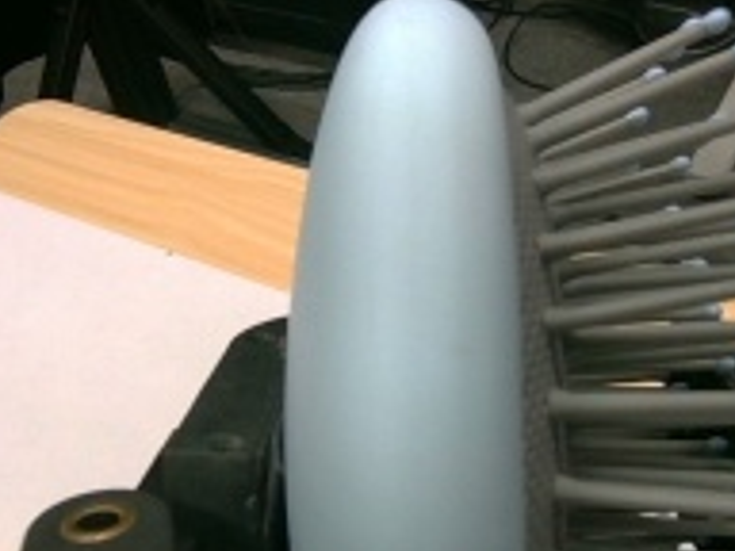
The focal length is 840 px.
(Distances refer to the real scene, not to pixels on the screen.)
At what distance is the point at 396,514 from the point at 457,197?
0.99 inches

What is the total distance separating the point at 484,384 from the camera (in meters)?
0.062

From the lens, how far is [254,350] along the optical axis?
97 mm

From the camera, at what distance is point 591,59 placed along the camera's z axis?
5.362ft

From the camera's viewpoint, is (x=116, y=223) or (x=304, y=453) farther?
(x=116, y=223)

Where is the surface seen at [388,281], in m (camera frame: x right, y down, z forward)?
(0.002, 0.001, 0.064)

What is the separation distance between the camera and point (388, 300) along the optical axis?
6.3cm

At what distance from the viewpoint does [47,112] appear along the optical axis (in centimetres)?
54.5

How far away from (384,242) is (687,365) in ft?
0.129

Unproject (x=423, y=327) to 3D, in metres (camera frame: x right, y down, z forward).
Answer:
(0.004, 0.004, 0.063)

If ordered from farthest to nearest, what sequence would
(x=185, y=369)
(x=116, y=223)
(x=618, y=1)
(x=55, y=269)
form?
(x=618, y=1) > (x=116, y=223) > (x=55, y=269) > (x=185, y=369)

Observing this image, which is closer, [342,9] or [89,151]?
[89,151]

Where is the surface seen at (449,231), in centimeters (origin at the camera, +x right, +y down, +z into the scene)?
(0.7, -0.3, 6.5)

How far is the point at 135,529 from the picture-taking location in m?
0.068

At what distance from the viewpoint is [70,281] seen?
1.317 feet

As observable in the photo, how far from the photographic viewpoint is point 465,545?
0.060m

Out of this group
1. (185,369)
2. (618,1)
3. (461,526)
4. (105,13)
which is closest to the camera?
(461,526)

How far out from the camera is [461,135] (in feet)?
0.225

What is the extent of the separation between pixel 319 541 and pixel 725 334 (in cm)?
4.5

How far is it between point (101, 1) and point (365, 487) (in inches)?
57.79

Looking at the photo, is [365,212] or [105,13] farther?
[105,13]

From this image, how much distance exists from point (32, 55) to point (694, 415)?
1670mm
